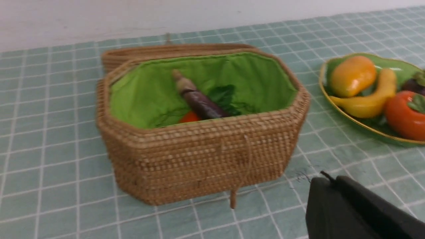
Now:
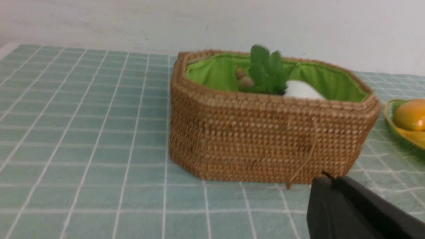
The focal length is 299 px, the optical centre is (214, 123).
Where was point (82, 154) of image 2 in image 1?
[26, 200]
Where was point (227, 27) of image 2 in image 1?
[153, 3]
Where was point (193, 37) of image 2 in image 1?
[118, 22]
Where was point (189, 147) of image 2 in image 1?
[133, 181]
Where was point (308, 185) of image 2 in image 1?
[254, 182]
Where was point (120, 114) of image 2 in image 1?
[57, 137]
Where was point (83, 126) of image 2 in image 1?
[19, 164]
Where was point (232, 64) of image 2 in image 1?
[161, 70]
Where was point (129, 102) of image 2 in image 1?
[64, 118]
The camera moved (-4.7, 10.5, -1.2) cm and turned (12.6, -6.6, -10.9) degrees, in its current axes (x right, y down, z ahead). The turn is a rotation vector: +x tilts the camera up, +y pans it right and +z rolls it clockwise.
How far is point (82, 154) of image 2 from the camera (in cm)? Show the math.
Match in image 1: (26, 200)
Lens distortion: small
Without the rotation = (26, 200) rotated by (-12.6, 6.6, 10.9) degrees = (43, 232)
Parallax in y = 232 − 154 = 78 px
Pixels from centre = 232 − 123 = 109 px
Depth = (focal length × move down − pixels from centre × move ahead) / parallax = (299 × 10.5 − 109 × (-1.2)) / 78 = (3139.5 − (-130.8)) / 78 = 3270.3 / 78 = 41.9 cm
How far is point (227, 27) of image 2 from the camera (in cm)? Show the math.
Match in image 1: (153, 3)
Lens distortion: small
Without the rotation = (153, 3) rotated by (-12.6, 6.6, 10.9) degrees = (207, 70)
Parallax in y = 70 − 27 = 43 px
Pixels from centre = 70 − 123 = -53 px
Depth = (focal length × move down − pixels from centre × move ahead) / parallax = (299 × 10.5 − (-53) × (-1.2)) / 43 = (3139.5 − 63.6) / 43 = 3075.9 / 43 = 71.5 cm
